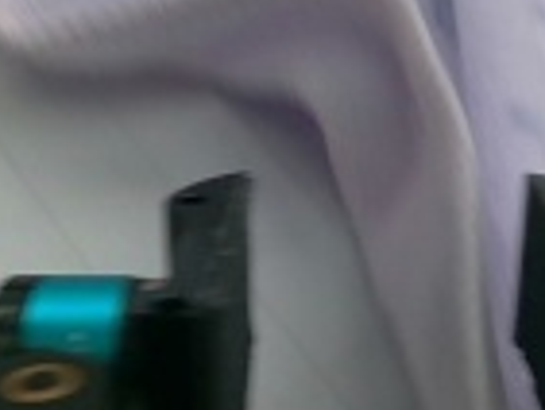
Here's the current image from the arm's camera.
1. Which object, point (226, 253) or point (129, 187), has more distance to the camera? Answer in JSON.
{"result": "point (129, 187)"}
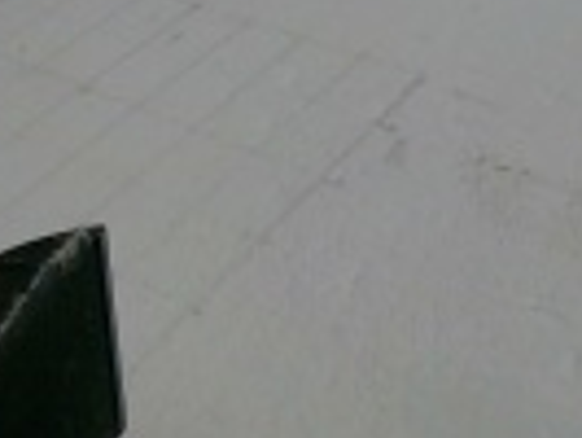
2. Which object, point (41, 186) or point (159, 59), has more distance to the camera? Answer in JSON.
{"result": "point (159, 59)"}
